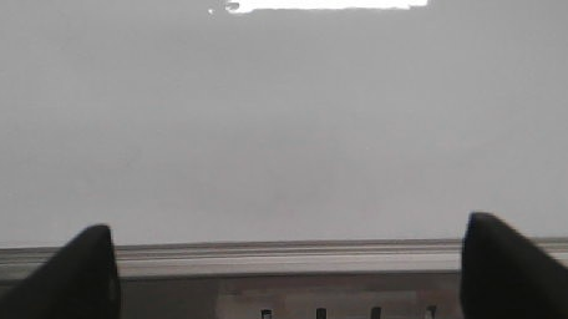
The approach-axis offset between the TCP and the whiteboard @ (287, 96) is 0.21 meters.
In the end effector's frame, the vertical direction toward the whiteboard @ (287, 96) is down.
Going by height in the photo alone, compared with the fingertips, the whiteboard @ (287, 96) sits higher.
